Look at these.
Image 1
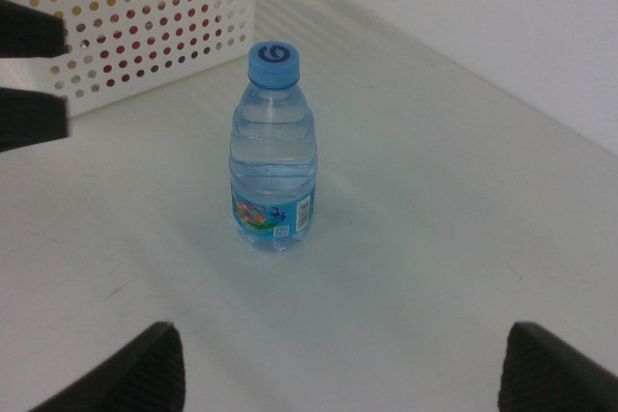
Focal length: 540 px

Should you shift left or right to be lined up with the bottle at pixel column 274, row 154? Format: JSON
{"answer": "left"}
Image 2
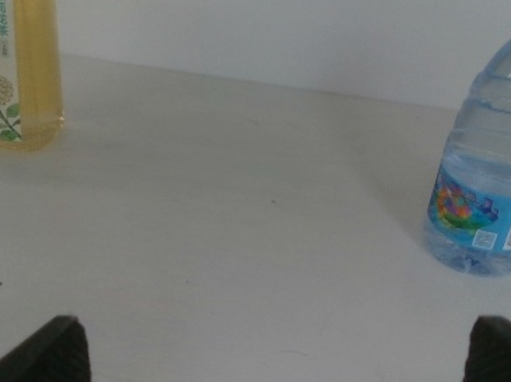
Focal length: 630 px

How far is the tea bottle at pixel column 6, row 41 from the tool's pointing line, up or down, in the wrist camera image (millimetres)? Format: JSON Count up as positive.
{"up_mm": 18}
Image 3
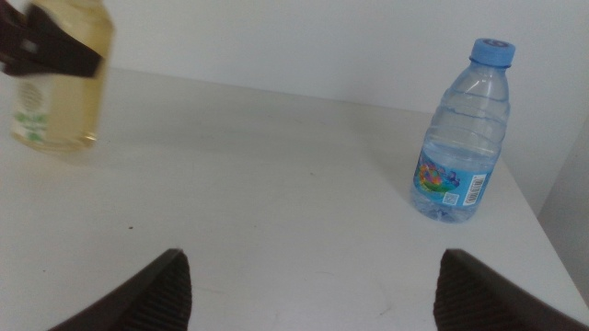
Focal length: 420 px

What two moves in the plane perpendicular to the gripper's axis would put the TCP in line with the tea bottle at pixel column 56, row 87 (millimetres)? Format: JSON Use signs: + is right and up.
{"right_mm": -201, "up_mm": 12}
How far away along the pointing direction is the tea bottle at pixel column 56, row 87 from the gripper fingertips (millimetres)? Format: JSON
{"answer_mm": 241}
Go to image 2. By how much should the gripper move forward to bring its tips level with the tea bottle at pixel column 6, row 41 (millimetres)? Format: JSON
{"answer_mm": 323}
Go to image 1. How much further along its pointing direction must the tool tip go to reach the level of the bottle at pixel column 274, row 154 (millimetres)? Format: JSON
{"answer_mm": 245}
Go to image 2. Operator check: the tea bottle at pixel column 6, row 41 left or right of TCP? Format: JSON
{"answer": "left"}
